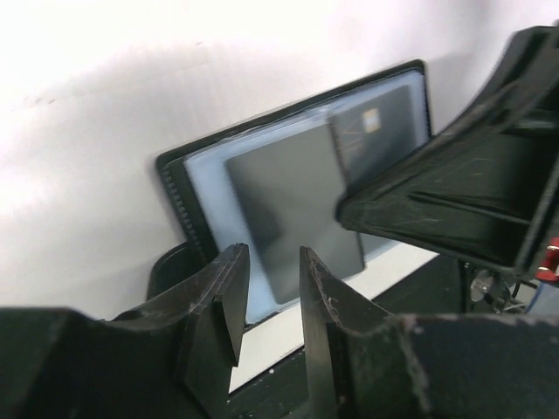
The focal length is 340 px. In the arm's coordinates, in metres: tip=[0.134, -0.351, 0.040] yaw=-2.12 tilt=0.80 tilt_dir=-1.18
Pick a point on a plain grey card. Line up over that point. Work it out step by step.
Plain grey card: pixel (288, 181)
Where the gripper would land: (255, 238)
Gap right in the picture ≈ 0.017 m
Gap up in the picture ≈ 0.027 m
Picture right, in the arm's axes = (cos(yaw), sin(yaw)) = (cos(-2.12), sin(-2.12)) = (-0.522, -0.853)
Picture up, in the arm's axes = (-sin(yaw), cos(yaw)) = (0.853, -0.522)
Move = gap right * picture right + gap up * picture up = 0.017 * (-0.522, -0.853) + 0.027 * (0.853, -0.522) = (0.014, -0.029) m
New position = tip + move = (0.134, -0.351) + (0.014, -0.029) = (0.148, -0.380) m
Distance to move = sqrt(0.014^2 + (-0.029)^2) = 0.032 m
Lined up to begin with (within 0.02 m)? 0.032 >= 0.02, so no
